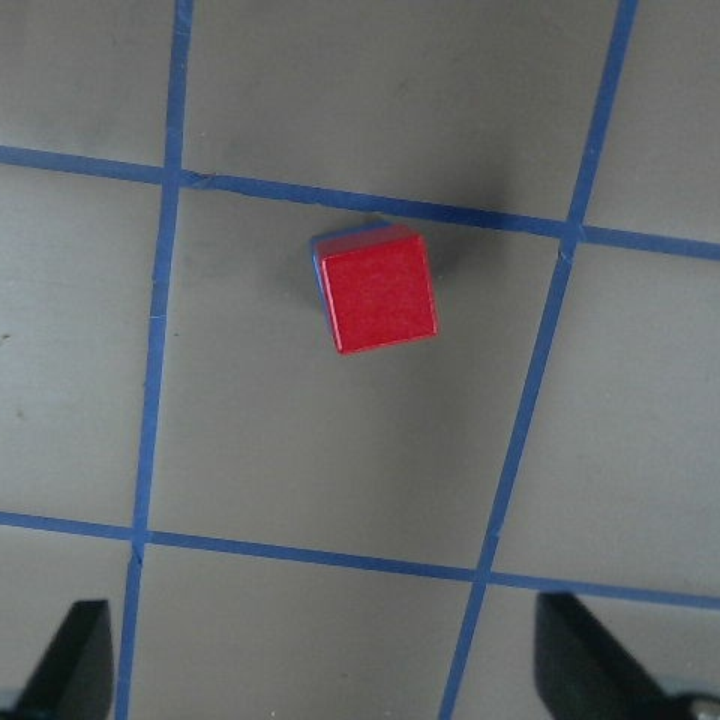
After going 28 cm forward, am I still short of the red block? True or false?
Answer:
false
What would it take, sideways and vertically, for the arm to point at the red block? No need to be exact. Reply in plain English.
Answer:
I'd say 4 cm to the right and 8 cm up.
